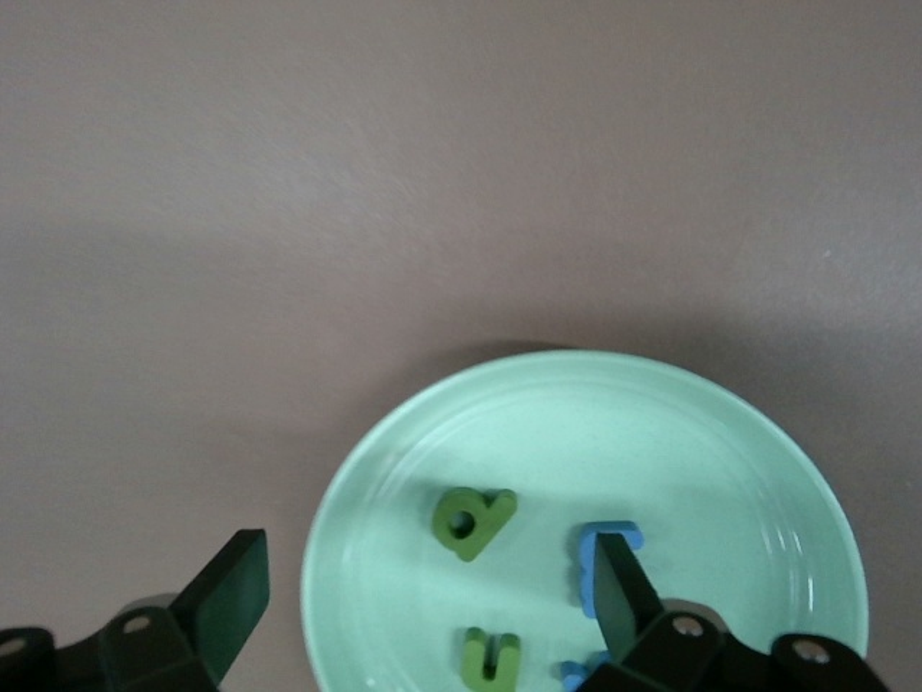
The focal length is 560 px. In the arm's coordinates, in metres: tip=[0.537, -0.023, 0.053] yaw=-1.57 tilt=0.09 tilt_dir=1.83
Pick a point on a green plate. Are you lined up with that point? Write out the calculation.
Green plate: at (597, 436)
Spot straight below the gripper: (450, 498)
Gap right in the image: about 0.057 m
Gap up in the image: about 0.024 m
Image right, in the arm's axes = (cos(yaw), sin(yaw)) = (cos(-1.57), sin(-1.57)) = (0.001, -1.000)
Image up, in the arm's axes = (-sin(yaw), cos(yaw)) = (1.000, 0.001)
Move = gap right * image right + gap up * image up = 0.057 * (0.001, -1.000) + 0.024 * (1.000, 0.001) = (0.024, -0.057) m
Target = tip + move = (0.537, -0.023) + (0.024, -0.057) = (0.561, -0.080) m
Distance to move = sqrt(0.024^2 + (-0.057)^2) = 0.062 m
Lined up (within 0.02 m)? 0.062 >= 0.02, so no
